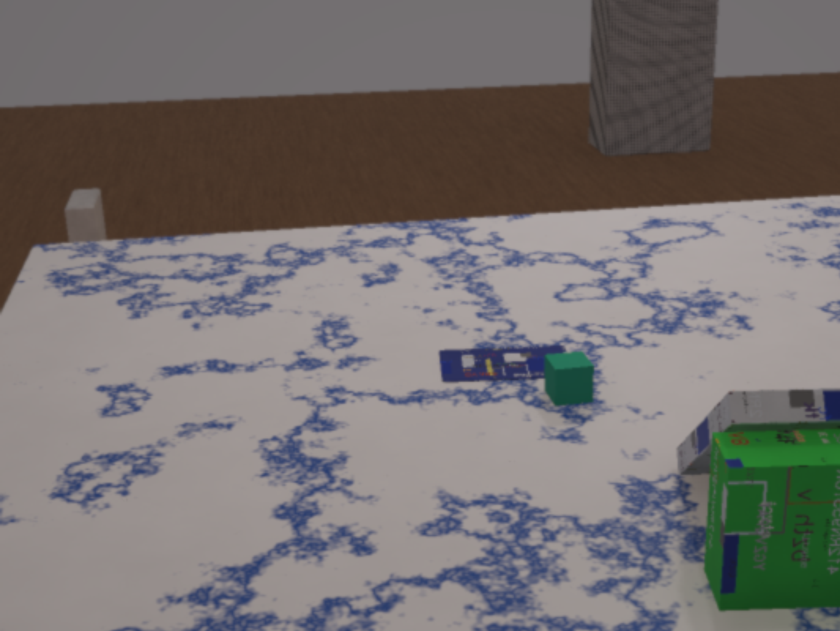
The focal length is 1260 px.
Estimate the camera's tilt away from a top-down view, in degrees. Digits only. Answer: 70
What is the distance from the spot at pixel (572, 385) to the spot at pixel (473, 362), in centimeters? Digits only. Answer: 9.2
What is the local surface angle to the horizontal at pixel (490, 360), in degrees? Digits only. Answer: 0
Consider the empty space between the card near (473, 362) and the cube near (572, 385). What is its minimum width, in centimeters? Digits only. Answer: 1.6
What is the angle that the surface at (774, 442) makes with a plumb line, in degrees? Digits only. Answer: 90
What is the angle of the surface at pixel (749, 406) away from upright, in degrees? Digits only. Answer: 37
